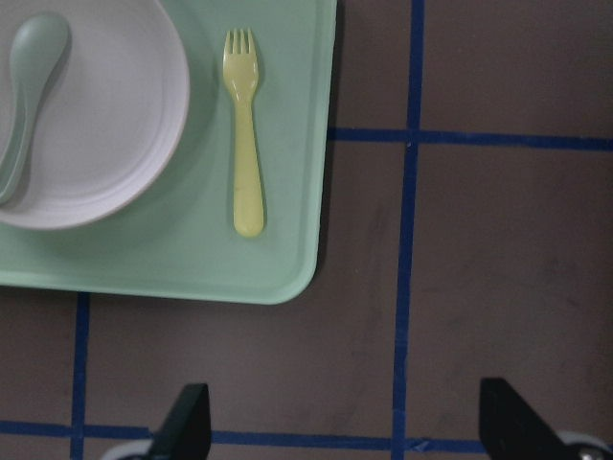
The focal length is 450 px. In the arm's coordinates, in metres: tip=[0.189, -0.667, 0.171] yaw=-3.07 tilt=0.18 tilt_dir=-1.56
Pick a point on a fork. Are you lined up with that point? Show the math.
Fork: at (245, 133)
Spot straight below the gripper: (324, 324)
Gap right in the image ≈ -0.056 m
Gap up in the image ≈ 0.143 m
Image right, in the arm's axes = (cos(yaw), sin(yaw)) = (cos(-3.07), sin(-3.07)) = (-0.997, -0.072)
Image up, in the arm's axes = (-sin(yaw), cos(yaw)) = (0.072, -0.997)
Move = gap right * image right + gap up * image up = -0.056 * (-0.997, -0.072) + 0.143 * (0.072, -0.997) = (0.066, -0.139) m
Target = tip + move = (0.189, -0.667) + (0.066, -0.139) = (0.255, -0.806) m
Length of the move = sqrt(0.066^2 + (-0.139)^2) = 0.154 m
Lined up (within 0.02 m)? 0.154 >= 0.02, so no
